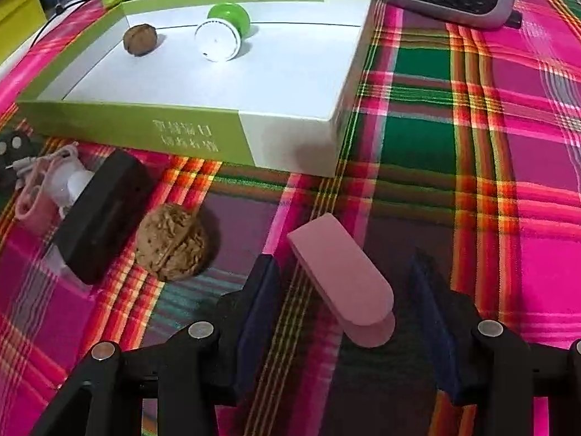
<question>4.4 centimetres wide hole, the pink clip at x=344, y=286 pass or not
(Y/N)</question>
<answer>Y</answer>
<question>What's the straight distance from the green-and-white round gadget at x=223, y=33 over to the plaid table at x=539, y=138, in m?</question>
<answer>0.202 metres</answer>
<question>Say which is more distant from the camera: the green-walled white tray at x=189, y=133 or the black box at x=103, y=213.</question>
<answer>The green-walled white tray</answer>
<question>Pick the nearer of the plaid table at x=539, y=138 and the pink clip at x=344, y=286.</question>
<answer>The pink clip</answer>
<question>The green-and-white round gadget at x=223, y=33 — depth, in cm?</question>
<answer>19.8 centimetres</answer>
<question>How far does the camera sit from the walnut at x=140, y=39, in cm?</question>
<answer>22.2 centimetres</answer>
